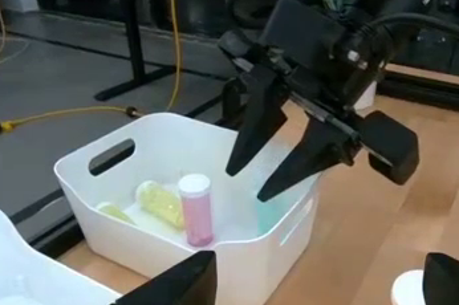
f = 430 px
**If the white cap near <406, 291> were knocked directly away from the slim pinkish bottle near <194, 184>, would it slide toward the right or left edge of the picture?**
right

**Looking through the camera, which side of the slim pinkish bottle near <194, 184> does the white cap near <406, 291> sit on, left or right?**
right

